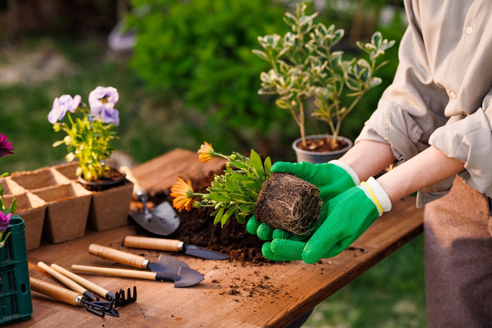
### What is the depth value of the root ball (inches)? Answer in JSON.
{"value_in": 40.1}

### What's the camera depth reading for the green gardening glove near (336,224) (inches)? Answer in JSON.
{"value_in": 40.2}

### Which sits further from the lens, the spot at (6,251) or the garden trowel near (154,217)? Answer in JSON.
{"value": "garden trowel near (154,217)"}

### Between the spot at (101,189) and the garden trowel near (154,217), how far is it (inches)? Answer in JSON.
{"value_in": 4.3}

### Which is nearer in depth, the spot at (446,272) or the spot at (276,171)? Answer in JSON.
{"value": "spot at (276,171)"}

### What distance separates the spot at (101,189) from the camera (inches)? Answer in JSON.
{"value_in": 48.6}

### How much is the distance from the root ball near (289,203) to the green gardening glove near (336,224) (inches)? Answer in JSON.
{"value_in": 3.0}

